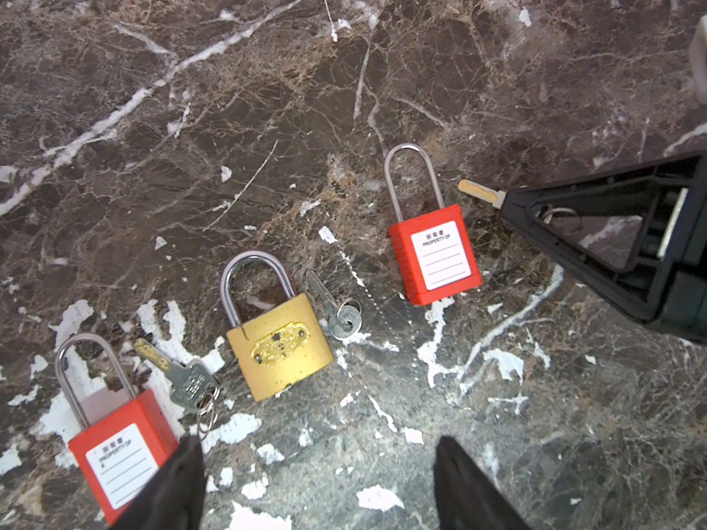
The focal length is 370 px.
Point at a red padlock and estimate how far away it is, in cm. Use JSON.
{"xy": [432, 246], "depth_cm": 21.0}
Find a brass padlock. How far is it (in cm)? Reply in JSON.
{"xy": [280, 345], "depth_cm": 19.8}
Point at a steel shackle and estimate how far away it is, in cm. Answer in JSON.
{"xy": [250, 254], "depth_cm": 20.7}
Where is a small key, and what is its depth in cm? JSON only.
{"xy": [194, 387], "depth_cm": 20.7}
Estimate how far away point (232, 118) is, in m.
0.222
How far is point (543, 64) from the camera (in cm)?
24.7
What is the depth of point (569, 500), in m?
0.229
